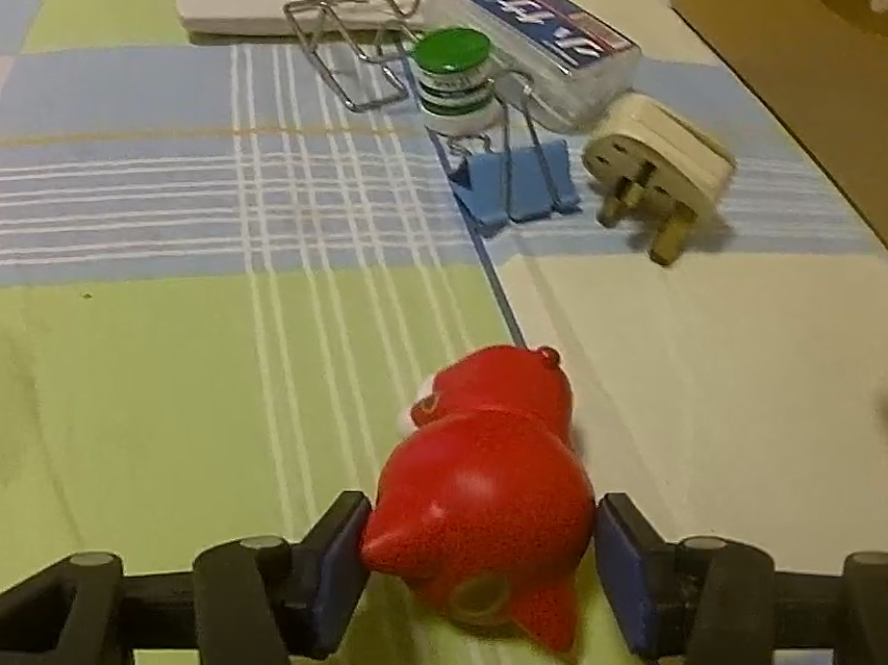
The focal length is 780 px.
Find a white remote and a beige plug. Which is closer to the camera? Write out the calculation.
White remote: pixel (212, 3), depth ≈ 30.7 cm
Beige plug: pixel (658, 163), depth ≈ 24.9 cm
Depths: 24.9 < 30.7
Closer to the camera: beige plug
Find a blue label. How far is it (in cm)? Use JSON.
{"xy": [577, 41], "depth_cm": 30.3}
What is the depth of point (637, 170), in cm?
26.1
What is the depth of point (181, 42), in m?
0.308
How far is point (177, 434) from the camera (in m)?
0.183
